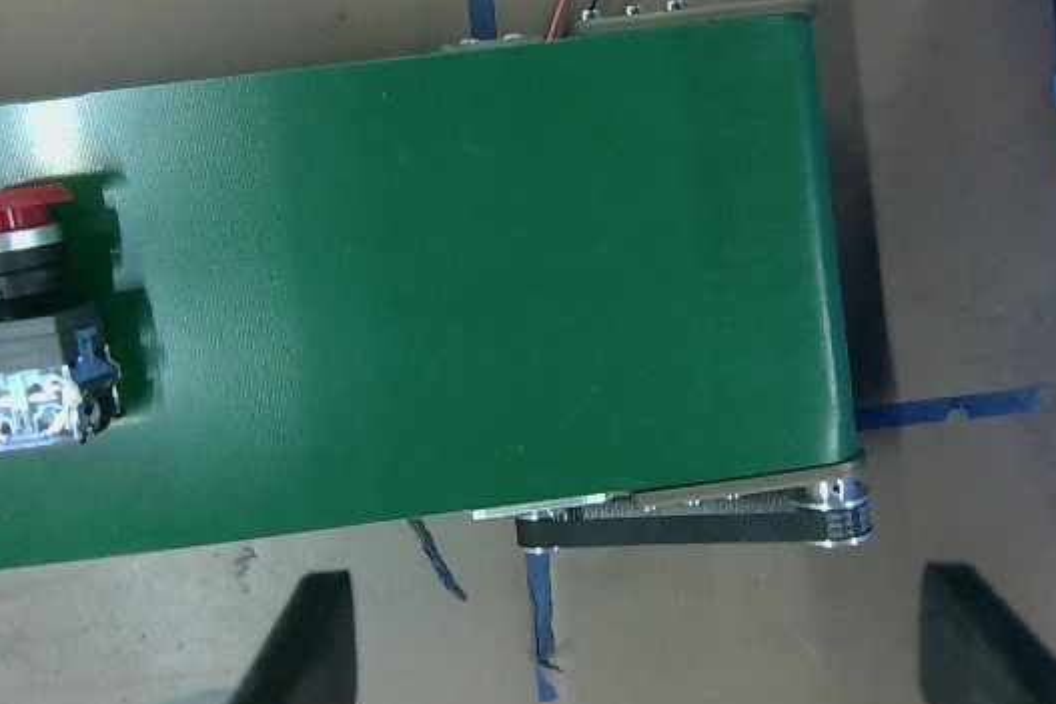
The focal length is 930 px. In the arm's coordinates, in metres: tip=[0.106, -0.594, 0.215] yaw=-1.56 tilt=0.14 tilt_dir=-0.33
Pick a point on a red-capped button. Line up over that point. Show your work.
Red-capped button: at (9, 211)
Spot straight below the gripper: (580, 438)
Error right in the image ≈ -0.175 m
Error up in the image ≈ 0.077 m
Image right, in the arm's axes = (cos(yaw), sin(yaw)) = (cos(-1.56), sin(-1.56)) = (0.011, -1.000)
Image up, in the arm's axes = (-sin(yaw), cos(yaw)) = (1.000, 0.011)
Move = error right * image right + error up * image up = -0.175 * (0.011, -1.000) + 0.077 * (1.000, 0.011) = (0.075, 0.176) m
Goal = tip + move = (0.106, -0.594) + (0.075, 0.176) = (0.181, -0.418) m
Length of the move = sqrt(0.075^2 + 0.176^2) = 0.191 m
Lined up before the move (within 0.02 m)? 0.191 >= 0.02, so no
